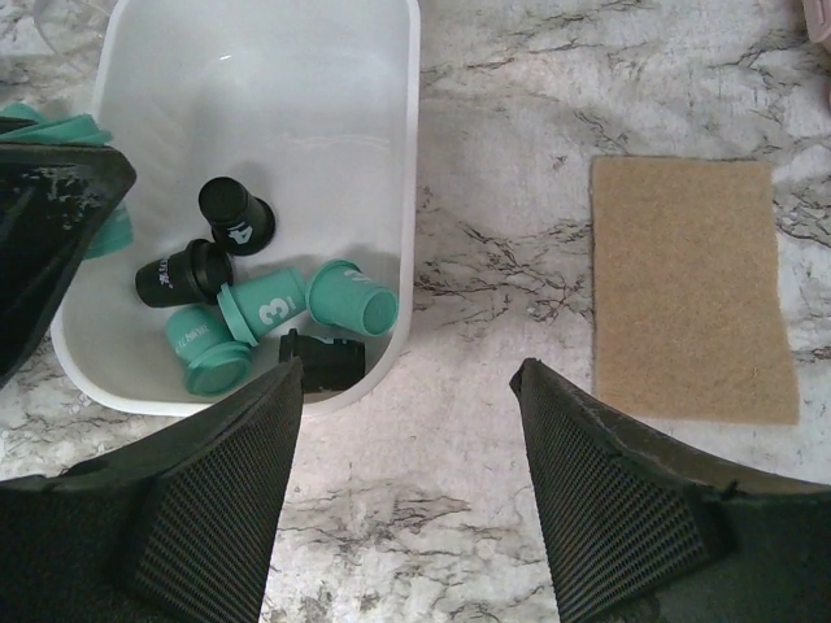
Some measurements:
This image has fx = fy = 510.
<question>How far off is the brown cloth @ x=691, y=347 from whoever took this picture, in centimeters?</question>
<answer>Close to 26.8 cm.</answer>
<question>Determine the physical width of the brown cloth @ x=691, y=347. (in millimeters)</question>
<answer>Looks like 97 mm.</answer>
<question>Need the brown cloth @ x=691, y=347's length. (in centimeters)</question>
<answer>Probably 14.6 cm.</answer>
